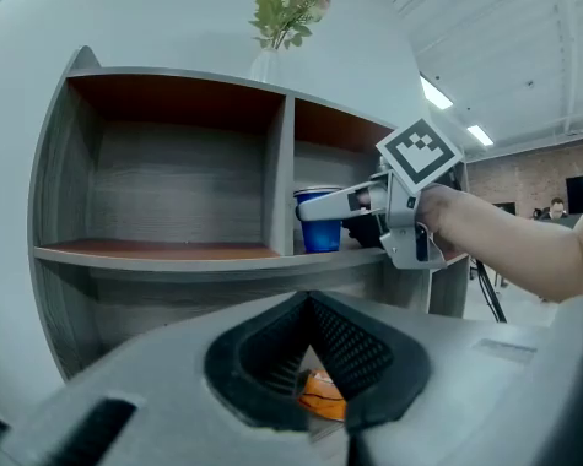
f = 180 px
Judging by depth only, is the cup at pixel (322, 223) nearer to the viewer than the surface at (339, 182)?
yep

Distance, the surface at (257, 92) to the cup at pixel (322, 223)? I need it in cm. Tell me briefly.
I'd say 19.0 cm.

Tell me which of the surface at (263, 248) and the surface at (293, 254) is more distant from the lens. Tell me briefly.
The surface at (263, 248) is further.

Is the surface at (257, 92) nearer than 10 cm to the camera or not?
nope

Which is farther away in this picture, the surface at (289, 184) or the surface at (253, 173)? Tell me briefly.
That's the surface at (253, 173).

Distance of the surface at (454, 112) from the lens? I need it in cm. Tell me briefly.
202.9 cm.

